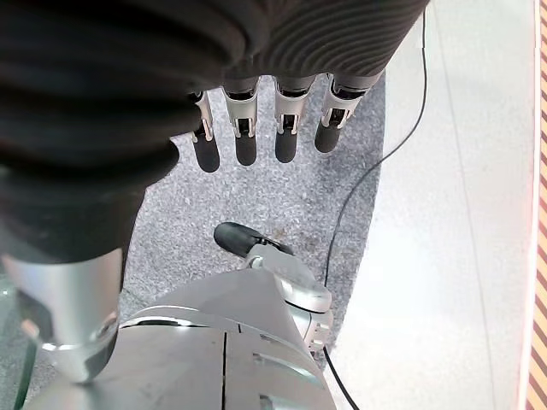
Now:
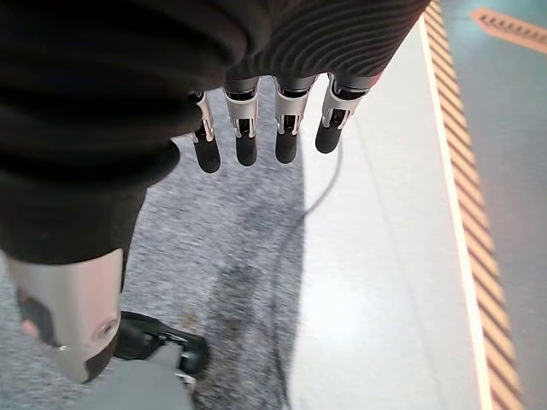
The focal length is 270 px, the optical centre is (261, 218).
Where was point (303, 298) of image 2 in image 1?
[372, 229]
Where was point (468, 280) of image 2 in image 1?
[534, 229]
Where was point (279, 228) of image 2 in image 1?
[356, 170]
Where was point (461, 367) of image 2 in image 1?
[510, 303]
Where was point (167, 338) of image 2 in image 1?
[268, 241]
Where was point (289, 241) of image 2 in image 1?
[364, 182]
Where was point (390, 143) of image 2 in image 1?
[477, 91]
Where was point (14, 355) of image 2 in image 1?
[163, 244]
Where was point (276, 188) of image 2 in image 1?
[357, 134]
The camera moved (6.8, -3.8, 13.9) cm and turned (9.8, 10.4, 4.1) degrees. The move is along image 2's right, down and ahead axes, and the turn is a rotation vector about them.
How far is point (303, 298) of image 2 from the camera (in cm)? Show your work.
Same point in image 1: (372, 229)
Lens distortion: small
Corrected for the turn = (372, 229) rotated by (-9.8, -10.4, -4.1) degrees = (322, 268)
Parallax in y = 268 − 298 = -30 px
Pixels from centre = 268 − 218 = 50 px
Depth = (focal length × move down − pixels from centre × move ahead) ÷ parallax = (270 × (-3.8) − 50 × 13.9) ÷ (-30) = (-1026 − 695) ÷ (-30) = -1721 ÷ (-30) = 57.4 cm
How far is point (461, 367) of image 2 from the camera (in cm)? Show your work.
Same point in image 1: (510, 303)
Lens distortion: small
Corrected for the turn = (510, 303) rotated by (-9.8, -10.4, -4.1) degrees = (449, 326)
Parallax in y = 326 − 367 = -41 px
Pixels from centre = 326 − 218 = 108 px
Depth = (focal length × move down − pixels from centre × move ahead) ÷ parallax = (270 × (-3.8) − 108 × 13.9) ÷ (-41) = (-1026 − 1501.2) ÷ (-41) = -2527.2 ÷ (-41) = 61.6 cm
